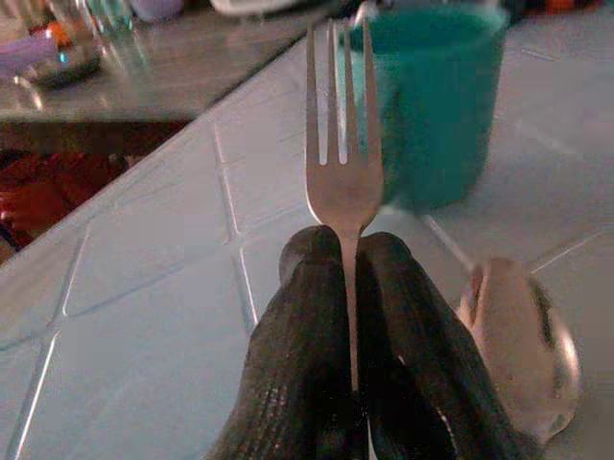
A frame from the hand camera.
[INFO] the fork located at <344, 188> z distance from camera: 4 inches
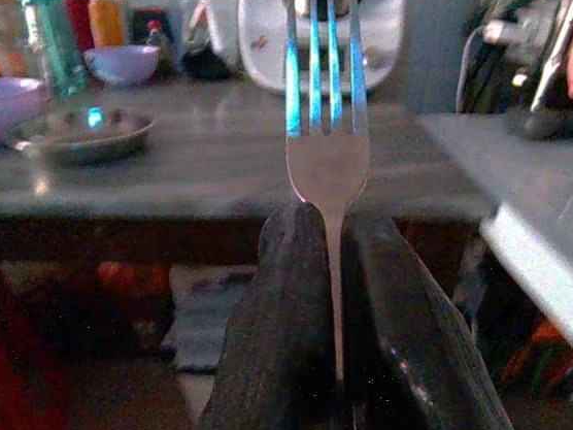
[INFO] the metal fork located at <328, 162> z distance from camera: 4 inches
